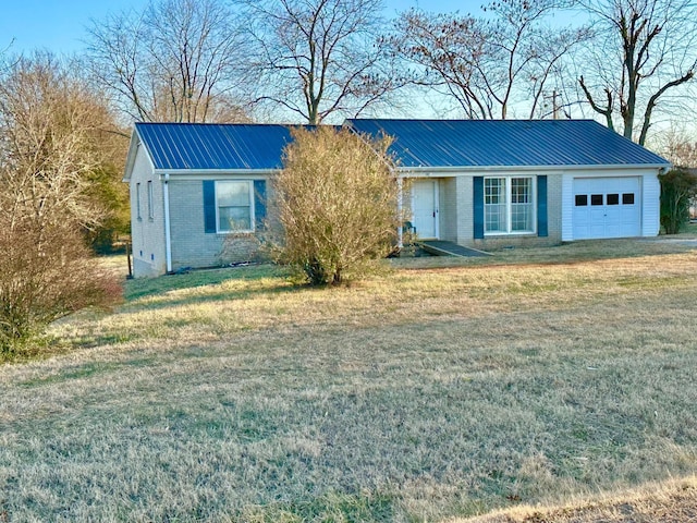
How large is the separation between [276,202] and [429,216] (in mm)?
9172

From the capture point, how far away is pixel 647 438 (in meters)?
4.34

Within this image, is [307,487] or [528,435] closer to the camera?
[307,487]

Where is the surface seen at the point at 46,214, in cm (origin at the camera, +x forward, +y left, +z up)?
(949, 446, 70)

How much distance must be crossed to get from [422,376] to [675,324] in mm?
3905

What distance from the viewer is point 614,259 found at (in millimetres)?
15625

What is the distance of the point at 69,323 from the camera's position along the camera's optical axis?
1000 cm

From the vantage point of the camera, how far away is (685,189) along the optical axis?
73.5 ft

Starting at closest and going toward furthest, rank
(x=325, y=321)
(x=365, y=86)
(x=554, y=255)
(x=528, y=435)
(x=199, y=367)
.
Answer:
(x=528, y=435) < (x=199, y=367) < (x=325, y=321) < (x=554, y=255) < (x=365, y=86)

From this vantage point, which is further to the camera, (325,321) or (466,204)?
(466,204)

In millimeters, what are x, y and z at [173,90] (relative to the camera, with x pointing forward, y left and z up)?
(37281, 10122, 9870)

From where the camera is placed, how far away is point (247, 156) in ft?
59.4

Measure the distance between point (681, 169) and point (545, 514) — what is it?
22.8 meters

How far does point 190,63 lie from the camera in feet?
122

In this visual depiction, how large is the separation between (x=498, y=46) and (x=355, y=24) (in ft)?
26.0

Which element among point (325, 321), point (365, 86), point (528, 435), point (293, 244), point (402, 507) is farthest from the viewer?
point (365, 86)

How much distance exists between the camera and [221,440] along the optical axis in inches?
176

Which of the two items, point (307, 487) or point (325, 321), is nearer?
point (307, 487)

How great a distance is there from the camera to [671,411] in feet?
15.8

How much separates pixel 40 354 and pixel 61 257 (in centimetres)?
119

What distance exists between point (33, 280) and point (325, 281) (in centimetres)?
557

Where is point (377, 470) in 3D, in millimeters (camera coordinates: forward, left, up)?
(3924, -176, -1271)

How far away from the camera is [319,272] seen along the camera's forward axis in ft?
39.0
